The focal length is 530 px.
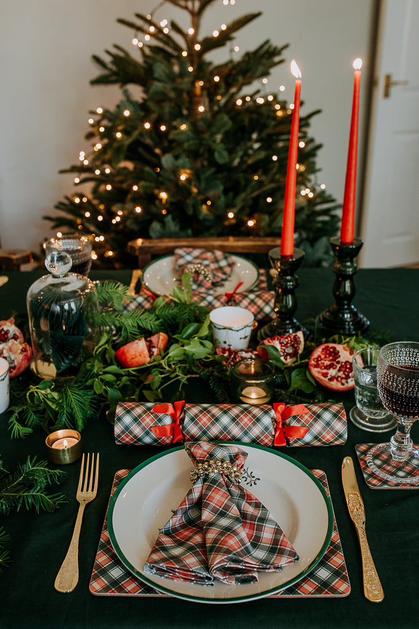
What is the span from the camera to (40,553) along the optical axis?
599 mm

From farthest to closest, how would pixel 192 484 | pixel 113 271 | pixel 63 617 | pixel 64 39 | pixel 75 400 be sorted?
pixel 64 39
pixel 113 271
pixel 75 400
pixel 192 484
pixel 63 617

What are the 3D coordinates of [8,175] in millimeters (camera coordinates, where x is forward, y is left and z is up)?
(2773, 1047, 720)

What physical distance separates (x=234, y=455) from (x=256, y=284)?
63cm

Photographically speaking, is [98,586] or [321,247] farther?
[321,247]

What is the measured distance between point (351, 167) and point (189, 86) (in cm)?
109

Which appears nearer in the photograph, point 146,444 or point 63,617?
point 63,617

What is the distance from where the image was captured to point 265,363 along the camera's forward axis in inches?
32.2

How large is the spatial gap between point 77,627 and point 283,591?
0.68 feet

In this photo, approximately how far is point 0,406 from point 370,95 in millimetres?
2831

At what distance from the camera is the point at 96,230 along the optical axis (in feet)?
7.21

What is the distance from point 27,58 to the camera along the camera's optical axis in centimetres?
253

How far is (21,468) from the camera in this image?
70 centimetres

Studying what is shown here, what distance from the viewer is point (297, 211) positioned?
83.7 inches

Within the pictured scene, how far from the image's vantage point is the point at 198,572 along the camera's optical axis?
0.53 m

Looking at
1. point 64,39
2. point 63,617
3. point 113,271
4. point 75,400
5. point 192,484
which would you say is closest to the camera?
point 63,617

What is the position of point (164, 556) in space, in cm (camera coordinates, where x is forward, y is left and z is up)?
(55, 5, -25)

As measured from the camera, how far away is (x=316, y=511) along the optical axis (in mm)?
619

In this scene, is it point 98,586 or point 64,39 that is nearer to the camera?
point 98,586

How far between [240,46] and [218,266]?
1.96 meters

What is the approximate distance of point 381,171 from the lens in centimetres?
302

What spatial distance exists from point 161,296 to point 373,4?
101 inches

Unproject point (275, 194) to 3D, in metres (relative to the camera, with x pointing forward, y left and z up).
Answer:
(2.09, -0.26, 0.47)
